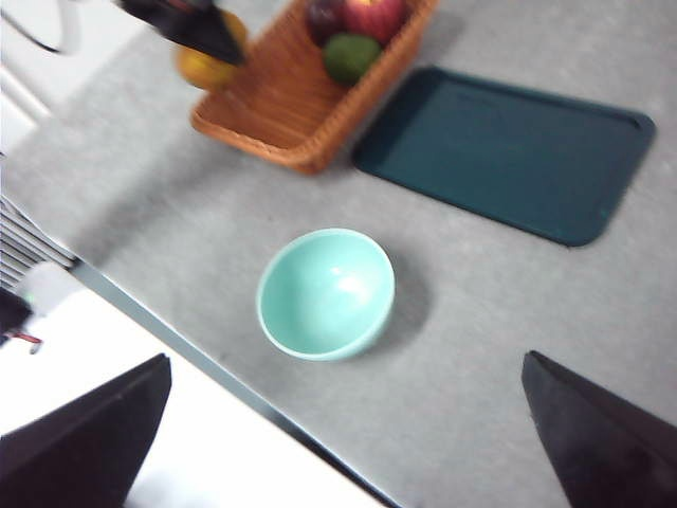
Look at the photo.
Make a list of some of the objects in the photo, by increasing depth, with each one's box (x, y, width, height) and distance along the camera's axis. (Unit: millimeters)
mint green bowl: [257, 229, 138, 132], 454 mm
dark green tray: [353, 68, 302, 178], 457 mm
green avocado: [323, 33, 58, 52], 542 mm
brown basket: [191, 0, 247, 174], 604 mm

